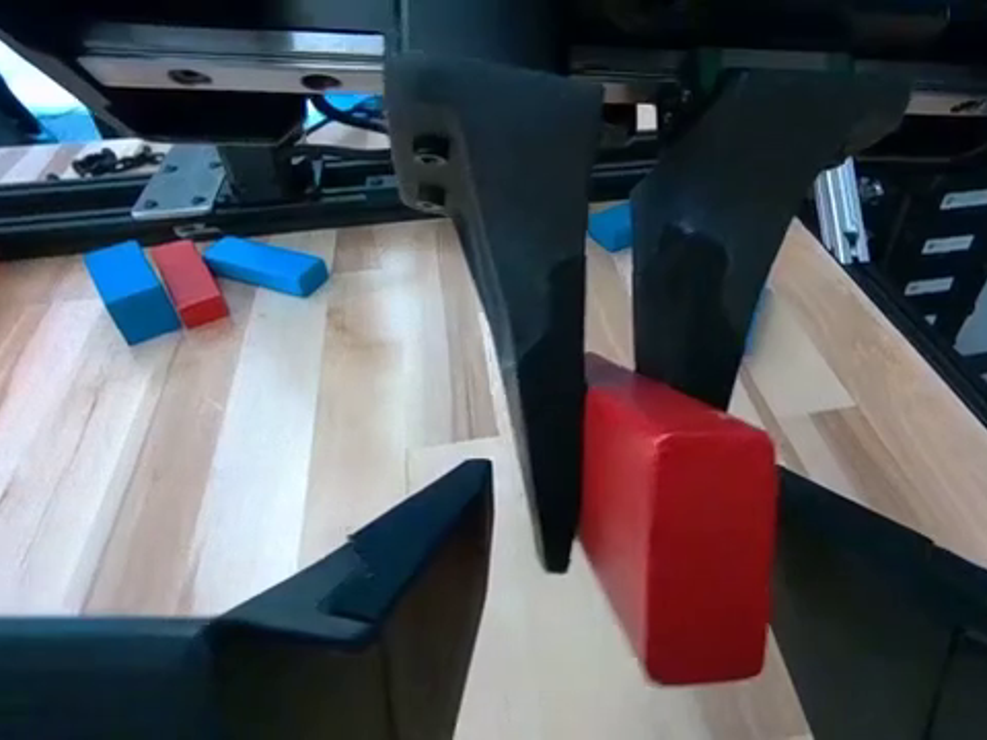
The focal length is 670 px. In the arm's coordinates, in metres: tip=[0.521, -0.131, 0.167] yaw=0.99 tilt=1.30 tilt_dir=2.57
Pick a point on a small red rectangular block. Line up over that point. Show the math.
Small red rectangular block: at (675, 525)
Where the gripper would land: (622, 492)
Gap right in the picture ≈ 0.003 m
Gap up in the picture ≈ -0.027 m
Picture right, in the arm's axes = (cos(yaw), sin(yaw)) = (cos(0.99), sin(0.99)) = (0.549, 0.836)
Picture up, in the arm's axes = (-sin(yaw), cos(yaw)) = (-0.836, 0.549)
Move = gap right * picture right + gap up * picture up = 0.003 * (0.549, 0.836) + (-0.027) * (-0.836, 0.549) = (0.024, -0.012) m
Goal = tip + move = (0.521, -0.131) + (0.024, -0.012) = (0.545, -0.143) m
Distance to move = sqrt(0.024^2 + (-0.012)^2) = 0.027 m
Lined up before moving (within 0.02 m)? 0.027 >= 0.02, so no
